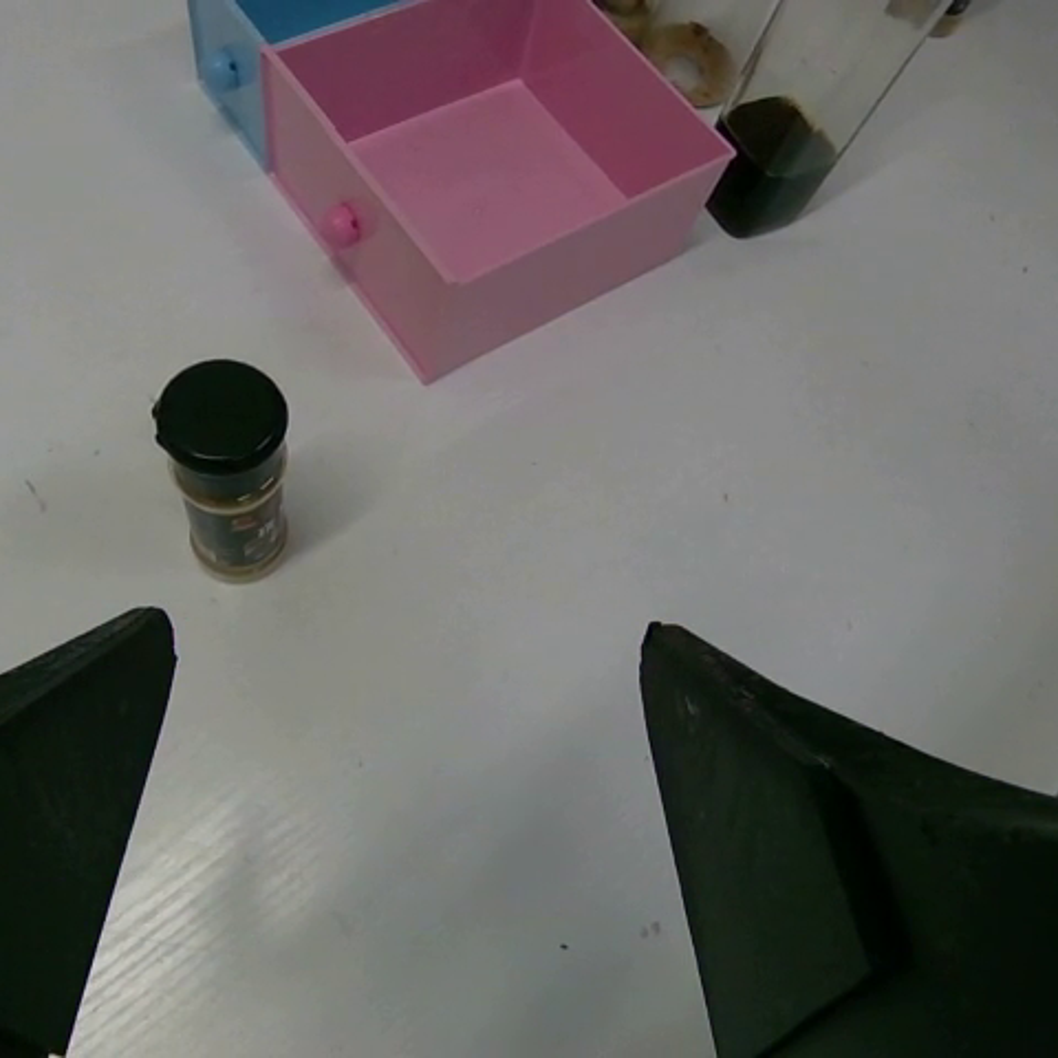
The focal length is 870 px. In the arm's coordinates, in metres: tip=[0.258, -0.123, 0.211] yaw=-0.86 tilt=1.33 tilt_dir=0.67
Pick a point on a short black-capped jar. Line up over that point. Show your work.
Short black-capped jar: at (223, 417)
Spot straight below the gripper: (349, 805)
Error right in the picture ≈ -0.049 m
Error up in the picture ≈ 0.100 m
Picture right, in the arm's axes = (cos(yaw), sin(yaw)) = (cos(-0.86), sin(-0.86)) = (0.652, -0.758)
Picture up, in the arm's axes = (-sin(yaw), cos(yaw)) = (0.758, 0.652)
Move = error right × picture right + error up × picture up = -0.049 × (0.652, -0.758) + 0.100 × (0.758, 0.652) = (0.044, 0.102) m
Target = tip + move = (0.258, -0.123) + (0.044, 0.102) = (0.302, -0.021) m
Distance to move = √(0.044² + 0.102²) = 0.111 m
Lined up already (within 0.02 m)? 0.111 ≥ 0.02, so no
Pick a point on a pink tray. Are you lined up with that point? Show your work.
Pink tray: at (488, 159)
Spot straight below the gripper: (349, 805)
Error right in the picture ≈ 0.058 m
Error up in the picture ≈ 0.335 m
Picture right, in the arm's axes = (cos(yaw), sin(yaw)) = (cos(-0.86), sin(-0.86)) = (0.652, -0.758)
Picture up, in the arm's axes = (-sin(yaw), cos(yaw)) = (0.758, 0.652)
Move = error right × picture right + error up × picture up = 0.058 × (0.652, -0.758) + 0.335 × (0.758, 0.652) = (0.292, 0.174) m
Target = tip + move = (0.258, -0.123) + (0.292, 0.174) = (0.550, 0.051) m
Distance to move = √(0.292² + 0.174²) = 0.340 m
Lined up (within 0.02 m)? 0.340 ≥ 0.02, so no
